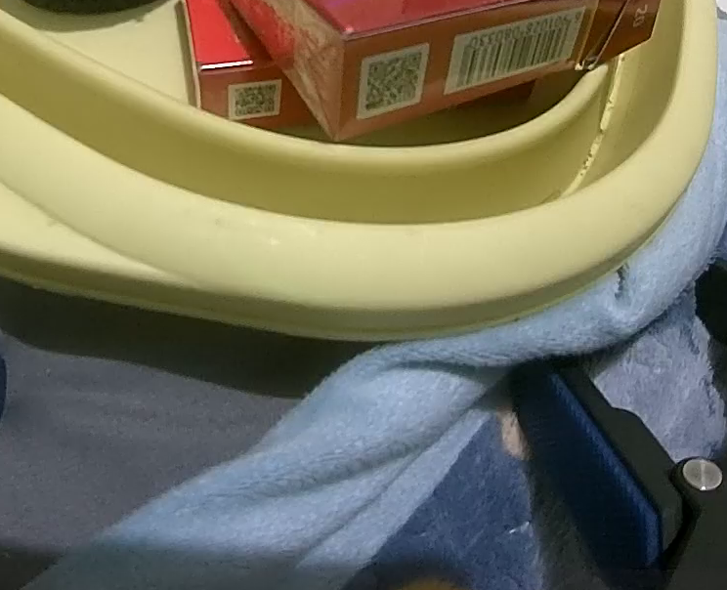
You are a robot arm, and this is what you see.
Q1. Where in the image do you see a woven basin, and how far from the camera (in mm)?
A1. No woven basin in this image

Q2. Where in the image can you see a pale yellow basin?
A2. [28, 156]

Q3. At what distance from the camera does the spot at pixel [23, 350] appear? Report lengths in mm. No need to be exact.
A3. 105mm

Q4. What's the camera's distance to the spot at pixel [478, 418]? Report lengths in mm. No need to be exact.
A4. 113mm

